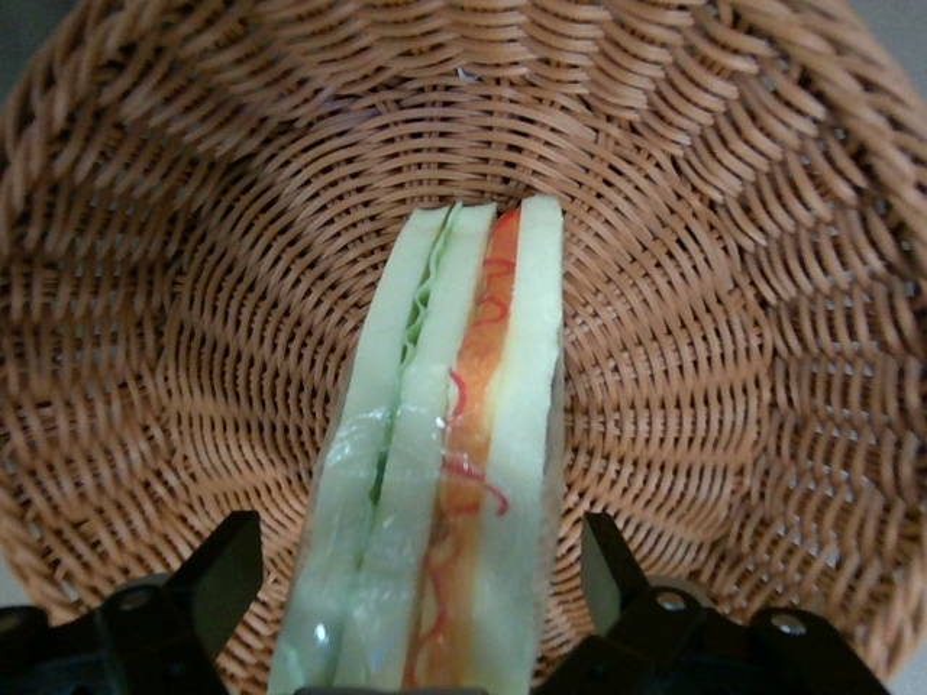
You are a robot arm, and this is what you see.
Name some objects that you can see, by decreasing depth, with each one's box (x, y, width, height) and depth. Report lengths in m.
brown wicker basket: [0, 0, 927, 694], 0.188 m
wrapped sandwich: [269, 197, 294, 498], 0.111 m

